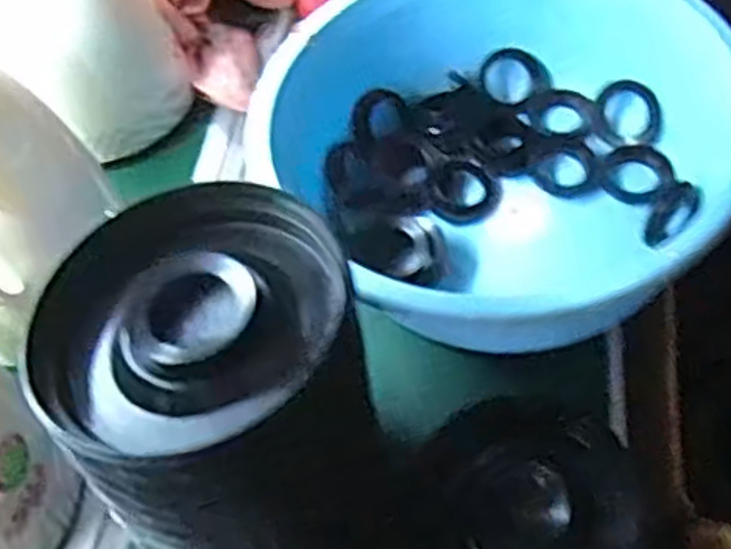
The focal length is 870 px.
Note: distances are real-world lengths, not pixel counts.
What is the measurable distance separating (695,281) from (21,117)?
734mm

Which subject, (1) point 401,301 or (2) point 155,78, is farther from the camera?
(2) point 155,78

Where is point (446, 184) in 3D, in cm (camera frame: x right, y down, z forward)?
(7.1, -7.8, 75.2)

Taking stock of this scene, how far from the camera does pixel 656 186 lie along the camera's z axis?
717 mm

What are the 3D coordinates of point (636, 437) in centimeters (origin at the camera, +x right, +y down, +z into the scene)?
(19.7, 11.8, 62.4)

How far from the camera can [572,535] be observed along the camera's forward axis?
582 millimetres

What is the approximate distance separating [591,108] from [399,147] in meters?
0.182

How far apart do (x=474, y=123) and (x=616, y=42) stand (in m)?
0.148

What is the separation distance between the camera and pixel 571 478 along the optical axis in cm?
59.7

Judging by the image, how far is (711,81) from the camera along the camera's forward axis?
26.40 inches

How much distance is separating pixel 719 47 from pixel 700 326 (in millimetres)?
459

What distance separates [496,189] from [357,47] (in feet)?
0.568

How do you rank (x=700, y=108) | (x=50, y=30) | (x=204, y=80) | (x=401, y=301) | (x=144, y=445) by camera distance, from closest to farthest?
(x=144, y=445), (x=401, y=301), (x=700, y=108), (x=50, y=30), (x=204, y=80)

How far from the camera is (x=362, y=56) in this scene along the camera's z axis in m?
0.764

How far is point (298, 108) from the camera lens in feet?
2.320

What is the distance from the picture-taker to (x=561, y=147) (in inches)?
29.99

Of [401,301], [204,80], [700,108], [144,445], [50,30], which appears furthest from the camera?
[204,80]

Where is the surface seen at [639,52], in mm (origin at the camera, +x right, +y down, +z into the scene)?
(239, -194, 723)

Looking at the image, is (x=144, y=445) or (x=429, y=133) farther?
(x=429, y=133)

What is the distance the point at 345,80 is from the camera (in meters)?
0.755

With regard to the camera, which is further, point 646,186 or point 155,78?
point 155,78

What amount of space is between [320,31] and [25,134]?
0.232 metres

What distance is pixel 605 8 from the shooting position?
0.722 metres
